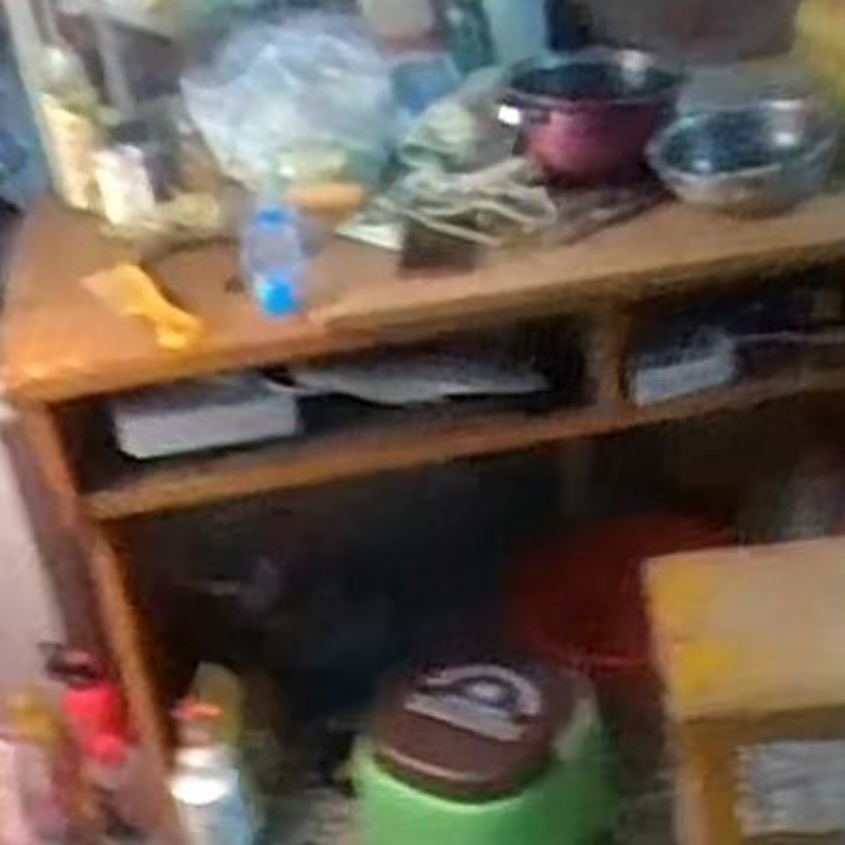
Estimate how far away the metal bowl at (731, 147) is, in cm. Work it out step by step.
Edges: (648, 164), (838, 138)
True span ≈ 21.3 cm
Apparent span = sqrt((838 - 648)^2 + (164 - 138)^2) = 192 px
Focal length ≈ 1500 px
Distance = focal length * true span / apparent span = 1500 * 21.3 / 192 = 166.4 cm
